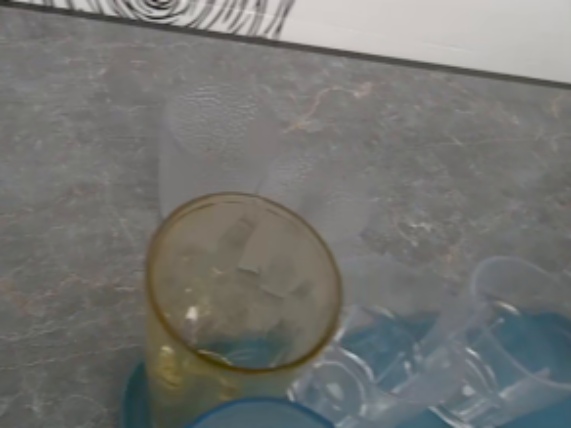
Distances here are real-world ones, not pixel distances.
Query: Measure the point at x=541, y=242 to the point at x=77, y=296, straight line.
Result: About 16.8 inches
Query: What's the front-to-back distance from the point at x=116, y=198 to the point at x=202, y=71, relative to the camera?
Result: About 4.6 inches
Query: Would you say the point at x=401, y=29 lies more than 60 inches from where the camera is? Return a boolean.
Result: False
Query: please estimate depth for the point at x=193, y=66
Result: About 19.9 inches
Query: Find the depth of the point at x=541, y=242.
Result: About 20.5 inches
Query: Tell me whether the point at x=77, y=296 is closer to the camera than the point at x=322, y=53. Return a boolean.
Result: True
